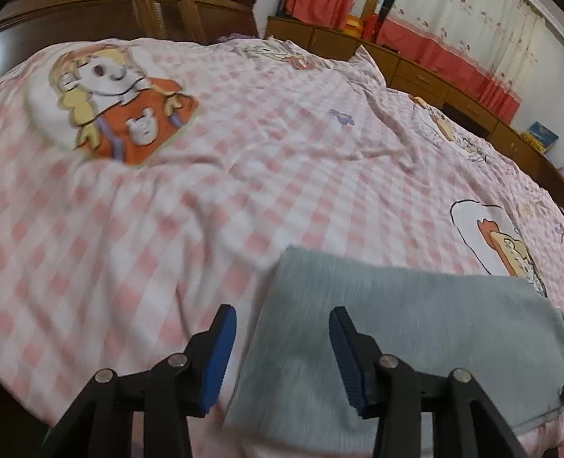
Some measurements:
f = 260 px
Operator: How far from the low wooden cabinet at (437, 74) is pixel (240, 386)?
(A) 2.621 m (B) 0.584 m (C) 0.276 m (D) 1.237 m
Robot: (A)
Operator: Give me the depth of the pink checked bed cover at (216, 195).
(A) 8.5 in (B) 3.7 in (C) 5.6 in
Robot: (A)
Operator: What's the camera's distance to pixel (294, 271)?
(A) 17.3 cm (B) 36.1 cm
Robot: (A)
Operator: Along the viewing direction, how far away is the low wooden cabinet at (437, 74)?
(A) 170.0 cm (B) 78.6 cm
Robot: (A)
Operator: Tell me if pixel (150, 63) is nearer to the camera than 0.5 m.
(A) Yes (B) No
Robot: (A)
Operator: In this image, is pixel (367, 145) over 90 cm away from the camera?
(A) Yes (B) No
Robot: (B)
